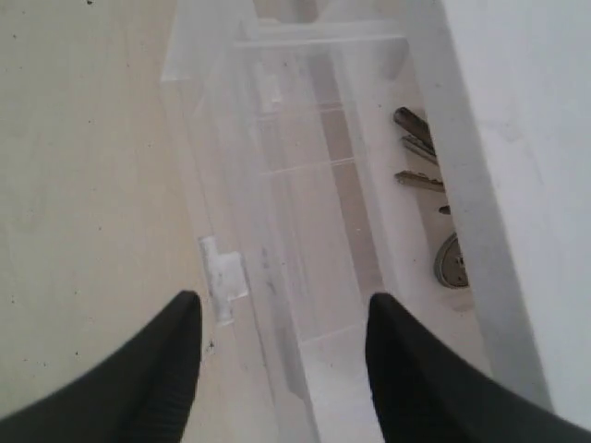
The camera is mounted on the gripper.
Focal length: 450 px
Pixel (286,140) — depth, in centimeters? Digits only.
Answer:
35.6
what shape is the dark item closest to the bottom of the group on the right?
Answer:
it has a rounded, curved outline.
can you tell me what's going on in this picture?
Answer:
a gripper with two black fingers is over a pale plastic drawer that's open, with a few dark metal-looking things inside.
What's the range from the camera to pixel (355,198), in centimeters? Digits only.
Answer:
36.3
Give me the range from the camera to the pulled-out drawer at (295,194). Report lengths in centimeters. Digits only.
Answer:
35.2
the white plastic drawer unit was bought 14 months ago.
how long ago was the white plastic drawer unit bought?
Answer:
14 months ago
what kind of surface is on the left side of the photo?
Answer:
it's a plain, smooth, light tan surface.
Seen from the camera, which is farther off, pixel (379,340) or pixel (46,36)?
Answer:
pixel (46,36)
